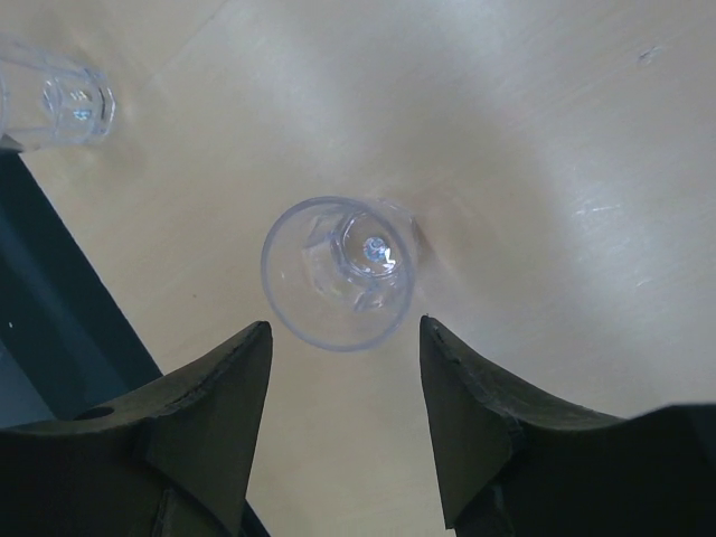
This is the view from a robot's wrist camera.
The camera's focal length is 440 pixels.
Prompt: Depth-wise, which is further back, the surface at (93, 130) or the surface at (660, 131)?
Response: the surface at (93, 130)

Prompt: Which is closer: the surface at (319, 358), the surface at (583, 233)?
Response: the surface at (583, 233)

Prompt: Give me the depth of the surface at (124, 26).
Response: 253 mm

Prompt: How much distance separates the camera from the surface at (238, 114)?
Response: 246 mm

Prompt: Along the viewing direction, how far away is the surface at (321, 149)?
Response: 237 mm

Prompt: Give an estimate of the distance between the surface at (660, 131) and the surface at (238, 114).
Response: 208 mm

